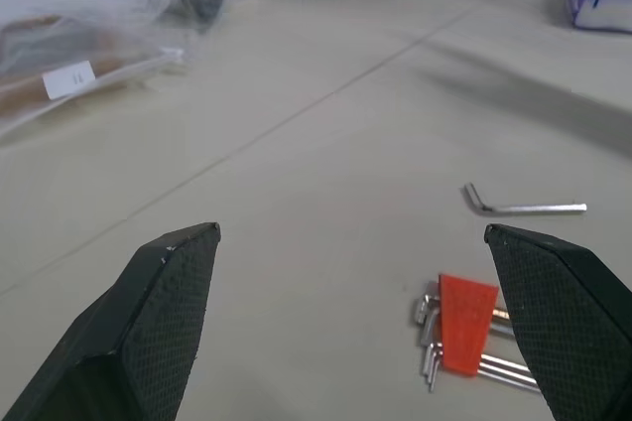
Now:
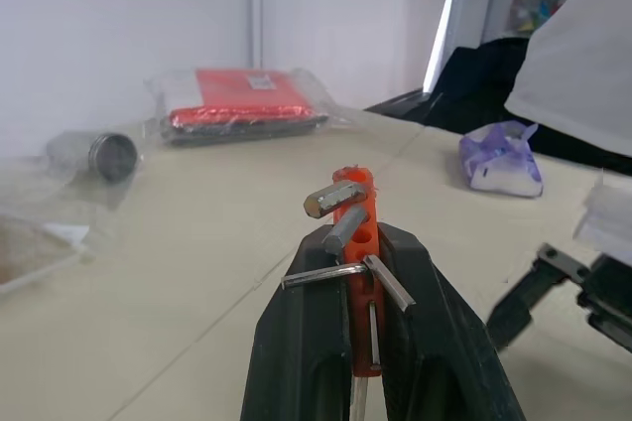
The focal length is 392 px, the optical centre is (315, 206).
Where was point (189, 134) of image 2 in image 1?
out of view
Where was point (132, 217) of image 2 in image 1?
[220, 43]
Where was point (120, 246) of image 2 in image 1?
[210, 63]
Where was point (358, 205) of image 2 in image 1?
moved
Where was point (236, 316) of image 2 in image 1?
[310, 112]
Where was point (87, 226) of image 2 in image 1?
[181, 50]
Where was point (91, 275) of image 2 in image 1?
[186, 81]
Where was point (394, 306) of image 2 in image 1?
on the gripper
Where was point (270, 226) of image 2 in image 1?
[347, 52]
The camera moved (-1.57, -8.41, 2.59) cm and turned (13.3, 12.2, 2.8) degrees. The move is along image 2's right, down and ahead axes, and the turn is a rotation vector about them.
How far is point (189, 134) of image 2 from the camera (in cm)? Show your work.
Same point in image 1: out of view, so can't triangulate
Depth ≈ 54.4 cm
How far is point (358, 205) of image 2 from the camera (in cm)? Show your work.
Same point in image 1: it moved, so can't triangulate
Depth ≈ 8.4 cm
